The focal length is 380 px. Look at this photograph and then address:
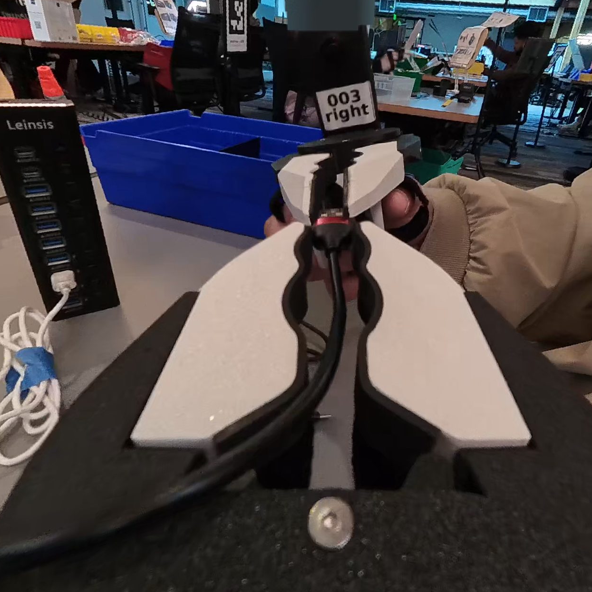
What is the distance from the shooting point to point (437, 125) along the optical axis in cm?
174.6

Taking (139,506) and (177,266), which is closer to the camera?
(139,506)

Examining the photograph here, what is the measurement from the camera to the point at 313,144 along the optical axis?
0.826ft

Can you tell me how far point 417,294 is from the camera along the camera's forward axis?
0.091 meters

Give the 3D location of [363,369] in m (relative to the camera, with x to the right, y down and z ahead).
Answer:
(0.014, 0.014, 0.076)

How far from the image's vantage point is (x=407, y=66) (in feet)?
8.690

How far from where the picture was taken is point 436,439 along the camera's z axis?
6.4 cm

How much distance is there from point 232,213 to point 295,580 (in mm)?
446

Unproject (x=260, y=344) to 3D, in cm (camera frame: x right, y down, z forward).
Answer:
(-0.7, 1.0, 8.3)

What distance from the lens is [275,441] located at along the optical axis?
74 mm

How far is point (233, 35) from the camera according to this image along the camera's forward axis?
1707mm

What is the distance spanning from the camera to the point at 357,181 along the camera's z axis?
0.159m

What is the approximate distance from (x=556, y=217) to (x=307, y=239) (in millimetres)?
302

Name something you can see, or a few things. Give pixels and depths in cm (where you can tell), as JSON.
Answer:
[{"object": "white cable", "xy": [45, 403]}, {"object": "black hub", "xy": [46, 205], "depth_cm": 28.9}, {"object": "desk", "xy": [177, 259], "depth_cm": 42.7}]

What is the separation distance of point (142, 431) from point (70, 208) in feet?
0.918
